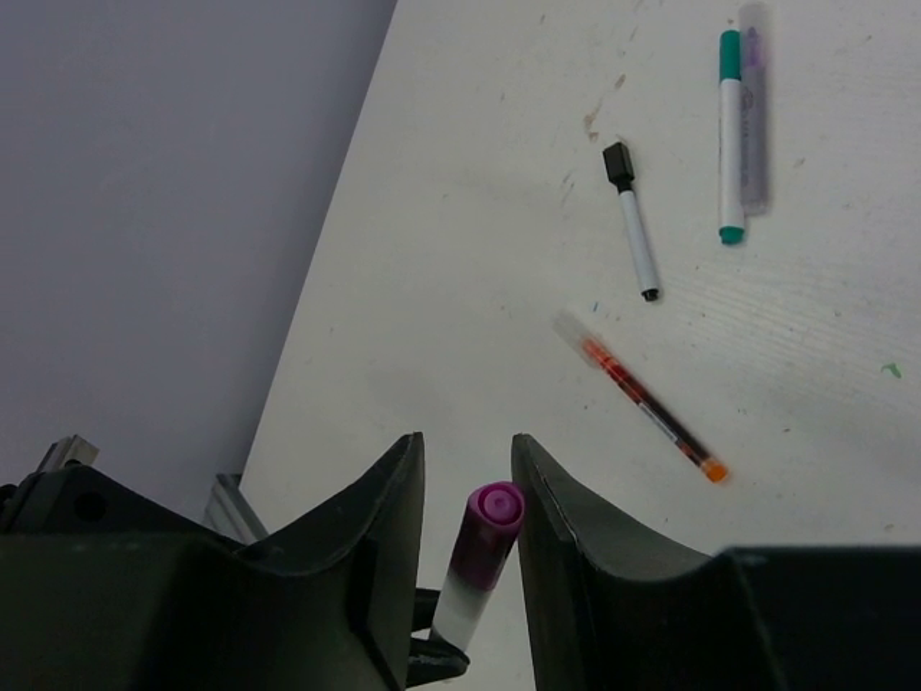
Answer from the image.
- How far do I need to slide sideways to line up with the magenta pen cap? Answer in a sentence.
- The left/right gap between the gripper fingers and the magenta pen cap measures 0.6 cm to the right.
- Is the gripper more to the left than the red-orange pen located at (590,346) is? Reply YES or NO.
- YES
- How much more forward travel do the fingers need to be level with the red-orange pen? Answer in a sentence.
- For the fingertips to be even with the red-orange pen, the arm must advance 14.8 cm.
